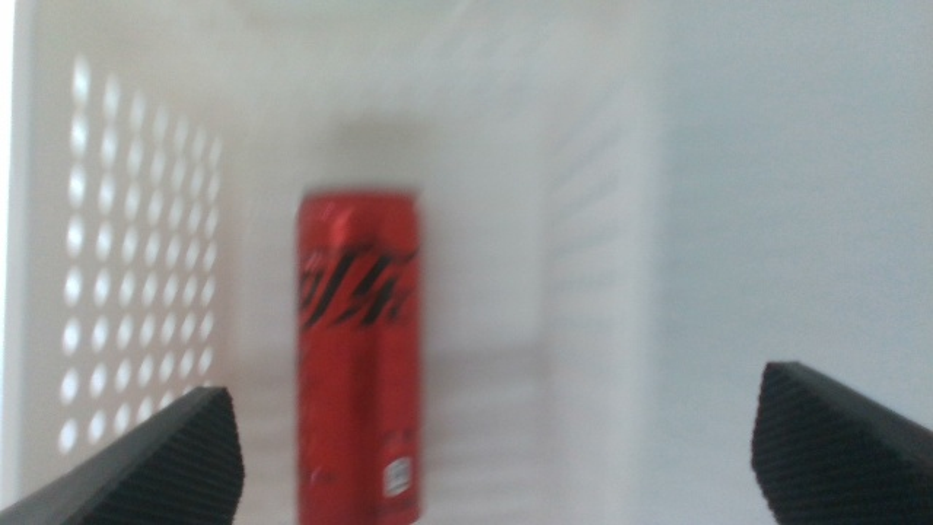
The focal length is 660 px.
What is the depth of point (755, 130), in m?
0.344
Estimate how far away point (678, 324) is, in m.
0.338
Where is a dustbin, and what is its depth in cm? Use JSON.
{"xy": [118, 293], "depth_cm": 22.7}
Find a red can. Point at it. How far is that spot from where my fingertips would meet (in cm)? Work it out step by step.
Where the fingertips would meet: pixel (494, 424), depth ≈ 11.9 cm
Red can: pixel (357, 358), depth ≈ 26.1 cm
Ahead = object depth − fingertip depth = 26.1 − 11.9 = 14.2 cm
Right of the fingertips ≈ -5.0 cm
Down from the fingertips ≈ 0.8 cm
Total distance = √(ahead² + right² + down²) = √(14.2² + (-5.0)² + 0.8²) = 15.1 cm
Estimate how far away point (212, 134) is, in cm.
28.9
